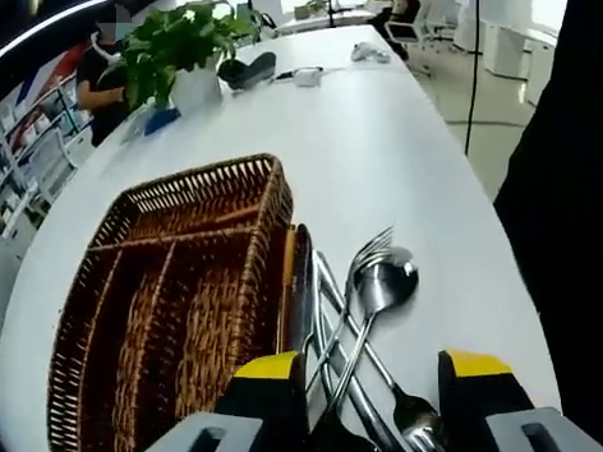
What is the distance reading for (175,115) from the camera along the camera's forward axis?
0.645m

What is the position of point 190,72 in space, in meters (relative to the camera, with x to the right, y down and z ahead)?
(-0.290, -0.369, 0.541)

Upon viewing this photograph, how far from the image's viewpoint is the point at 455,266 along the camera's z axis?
0.601 feet

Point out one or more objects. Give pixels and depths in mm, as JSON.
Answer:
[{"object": "potted plant", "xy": [175, 47], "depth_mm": 443}, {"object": "fork", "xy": [418, 419], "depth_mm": 118}, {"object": "dark-handled knife", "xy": [302, 298], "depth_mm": 199}, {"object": "spoon", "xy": [383, 280], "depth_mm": 181}, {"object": "white table", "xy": [374, 142], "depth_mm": 323}, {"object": "brown wicker tray", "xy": [170, 309], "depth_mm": 193}]

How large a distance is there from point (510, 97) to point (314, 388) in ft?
9.366

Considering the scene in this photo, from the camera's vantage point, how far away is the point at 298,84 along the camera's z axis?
0.544 m

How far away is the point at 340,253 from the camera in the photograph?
8.67 inches

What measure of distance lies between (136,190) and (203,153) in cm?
14.5

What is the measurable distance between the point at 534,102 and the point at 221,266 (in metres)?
2.812

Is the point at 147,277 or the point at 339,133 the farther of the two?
the point at 339,133

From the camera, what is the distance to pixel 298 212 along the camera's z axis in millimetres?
265

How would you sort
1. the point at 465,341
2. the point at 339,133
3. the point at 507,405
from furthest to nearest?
the point at 339,133
the point at 465,341
the point at 507,405

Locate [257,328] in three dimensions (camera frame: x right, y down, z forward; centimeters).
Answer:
(-3.0, 6.3, 16.0)

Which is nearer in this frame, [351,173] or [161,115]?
[351,173]

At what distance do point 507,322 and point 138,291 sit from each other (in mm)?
337

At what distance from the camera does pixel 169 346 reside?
0.180 meters

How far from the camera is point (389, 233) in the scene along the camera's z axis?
221mm

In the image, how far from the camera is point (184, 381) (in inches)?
6.70
